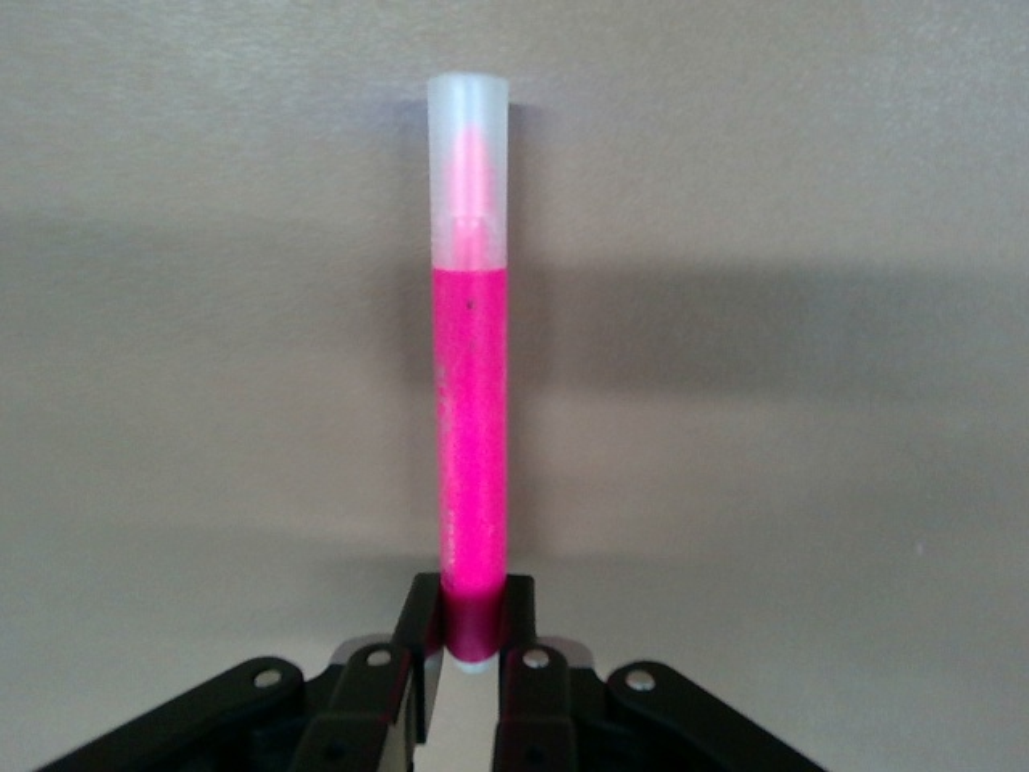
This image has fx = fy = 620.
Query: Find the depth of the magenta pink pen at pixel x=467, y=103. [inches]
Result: 4.2 in.
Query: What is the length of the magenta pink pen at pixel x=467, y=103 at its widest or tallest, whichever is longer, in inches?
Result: 4.9 in.
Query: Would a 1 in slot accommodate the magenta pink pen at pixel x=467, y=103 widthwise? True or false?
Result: True.
